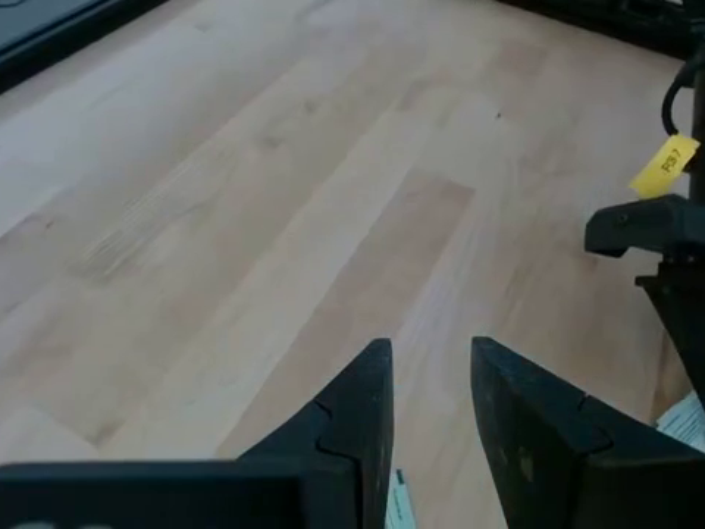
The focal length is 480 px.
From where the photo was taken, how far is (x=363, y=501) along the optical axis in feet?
0.20

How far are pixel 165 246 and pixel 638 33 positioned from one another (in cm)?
48.4

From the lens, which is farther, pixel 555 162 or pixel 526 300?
pixel 555 162

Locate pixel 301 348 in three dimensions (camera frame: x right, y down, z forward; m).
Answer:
(-0.027, 0.045, 0.257)

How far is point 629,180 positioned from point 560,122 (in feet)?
0.25

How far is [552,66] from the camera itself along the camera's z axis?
1.409 feet

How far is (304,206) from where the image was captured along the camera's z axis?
31.7 cm

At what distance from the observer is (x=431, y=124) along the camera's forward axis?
373mm

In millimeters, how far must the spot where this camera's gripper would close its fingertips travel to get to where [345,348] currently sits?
152

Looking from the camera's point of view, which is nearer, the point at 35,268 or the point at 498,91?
the point at 35,268

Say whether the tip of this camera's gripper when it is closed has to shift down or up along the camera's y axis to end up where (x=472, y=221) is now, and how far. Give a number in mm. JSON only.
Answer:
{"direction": "up", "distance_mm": 49}

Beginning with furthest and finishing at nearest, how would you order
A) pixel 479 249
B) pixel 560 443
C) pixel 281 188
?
pixel 281 188 > pixel 479 249 > pixel 560 443

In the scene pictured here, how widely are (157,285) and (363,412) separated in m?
0.24

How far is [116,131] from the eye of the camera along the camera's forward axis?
13.95 inches

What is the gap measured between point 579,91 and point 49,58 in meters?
0.44

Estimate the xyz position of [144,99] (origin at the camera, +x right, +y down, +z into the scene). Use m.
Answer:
(-0.160, -0.127, 0.377)

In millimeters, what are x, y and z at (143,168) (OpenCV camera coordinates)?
(-142, -65, 333)

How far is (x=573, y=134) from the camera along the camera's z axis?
0.37 metres

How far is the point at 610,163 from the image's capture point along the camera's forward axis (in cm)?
35.4

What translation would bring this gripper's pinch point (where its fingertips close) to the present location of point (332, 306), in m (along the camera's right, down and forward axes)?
(-0.028, 0.004, 0.164)

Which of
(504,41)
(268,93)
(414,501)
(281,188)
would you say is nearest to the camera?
(414,501)

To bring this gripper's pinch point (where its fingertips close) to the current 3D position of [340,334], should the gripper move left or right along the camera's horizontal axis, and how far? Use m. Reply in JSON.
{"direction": "left", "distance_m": 0.024}

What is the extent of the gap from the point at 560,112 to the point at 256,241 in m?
0.28

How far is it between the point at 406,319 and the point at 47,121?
29.8cm

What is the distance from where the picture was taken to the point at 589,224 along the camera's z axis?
0.23 metres

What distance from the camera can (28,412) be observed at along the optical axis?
234mm

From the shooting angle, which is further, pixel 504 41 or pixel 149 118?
pixel 504 41
